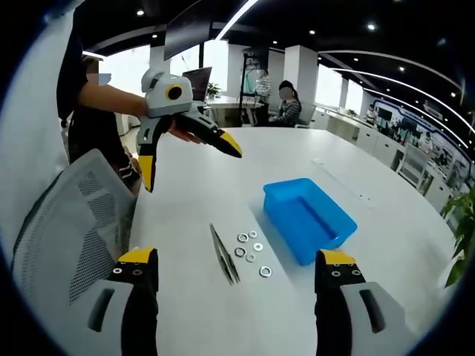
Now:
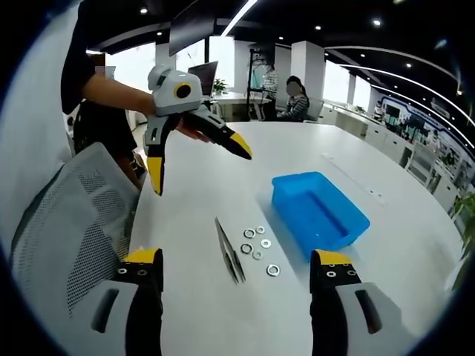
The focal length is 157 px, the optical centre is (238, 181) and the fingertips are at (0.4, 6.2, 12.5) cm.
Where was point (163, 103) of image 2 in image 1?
[155, 105]
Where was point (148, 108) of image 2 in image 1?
[141, 111]
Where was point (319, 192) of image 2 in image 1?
[309, 198]
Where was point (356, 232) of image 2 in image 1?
[344, 235]
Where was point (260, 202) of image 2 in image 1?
[252, 208]
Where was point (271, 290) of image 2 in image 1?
[263, 290]
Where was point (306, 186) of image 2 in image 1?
[296, 192]
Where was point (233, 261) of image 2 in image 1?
[227, 264]
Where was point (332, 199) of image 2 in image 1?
[321, 205]
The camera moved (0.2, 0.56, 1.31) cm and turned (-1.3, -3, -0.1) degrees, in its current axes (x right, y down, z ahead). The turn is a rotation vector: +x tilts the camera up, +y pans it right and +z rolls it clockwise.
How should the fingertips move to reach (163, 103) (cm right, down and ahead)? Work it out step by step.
Match in image 1: (155, 105)
Lens distortion: too large to triangulate
Depth ≈ 18.9 cm
Right of the camera ≈ -10.8 cm
Down from the camera ≈ -11.3 cm
Offset = (right, down, depth) − fingertips = (-10.8, -11.3, 18.9) − (0.4, 6.2, 12.5) = (-11.2, -17.5, 6.4) cm
Is that point where the fingertips would close? no
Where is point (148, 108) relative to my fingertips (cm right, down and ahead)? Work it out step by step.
Match in image 1: (141, 111)
Lens distortion: too large to triangulate
Depth ≈ 21.6 cm
Right of the camera ≈ -15.3 cm
Down from the camera ≈ -12.4 cm
Offset = (right, down, depth) − fingertips = (-15.3, -12.4, 21.6) − (0.4, 6.2, 12.5) = (-15.7, -18.6, 9.1) cm
Is that point where the fingertips would close? no
